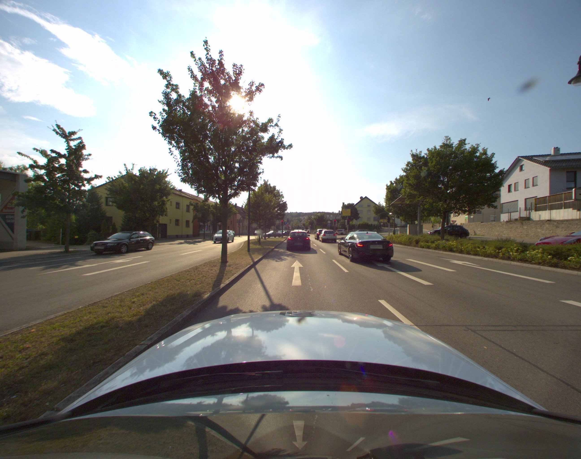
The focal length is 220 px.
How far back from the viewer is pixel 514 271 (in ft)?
24.3

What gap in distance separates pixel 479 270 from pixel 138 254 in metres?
17.5

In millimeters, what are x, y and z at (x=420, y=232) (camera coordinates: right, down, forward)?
(12407, 375, 21392)

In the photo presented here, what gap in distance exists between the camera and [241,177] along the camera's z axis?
8.38 meters

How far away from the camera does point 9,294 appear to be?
5160 millimetres

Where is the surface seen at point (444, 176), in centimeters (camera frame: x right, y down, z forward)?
(1013, -343, 1466)

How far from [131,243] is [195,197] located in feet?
118

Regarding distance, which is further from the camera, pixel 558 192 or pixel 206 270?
pixel 558 192

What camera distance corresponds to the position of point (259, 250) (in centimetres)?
1444

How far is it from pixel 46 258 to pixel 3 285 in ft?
28.2

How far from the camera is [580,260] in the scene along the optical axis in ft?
25.0

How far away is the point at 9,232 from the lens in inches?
593

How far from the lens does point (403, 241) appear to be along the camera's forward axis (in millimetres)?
18159

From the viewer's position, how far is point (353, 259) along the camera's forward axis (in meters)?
9.83

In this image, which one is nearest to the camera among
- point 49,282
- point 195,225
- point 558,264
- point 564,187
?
point 49,282

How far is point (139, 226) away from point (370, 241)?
1139 inches

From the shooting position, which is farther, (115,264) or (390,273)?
(115,264)

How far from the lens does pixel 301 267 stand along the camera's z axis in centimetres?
871

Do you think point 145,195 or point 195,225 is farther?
point 195,225

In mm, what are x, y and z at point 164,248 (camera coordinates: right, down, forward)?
(-11291, 1712, 18898)

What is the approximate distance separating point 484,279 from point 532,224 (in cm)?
2916

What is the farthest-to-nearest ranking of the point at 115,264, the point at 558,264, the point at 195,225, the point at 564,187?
the point at 195,225, the point at 564,187, the point at 115,264, the point at 558,264

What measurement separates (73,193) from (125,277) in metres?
12.7
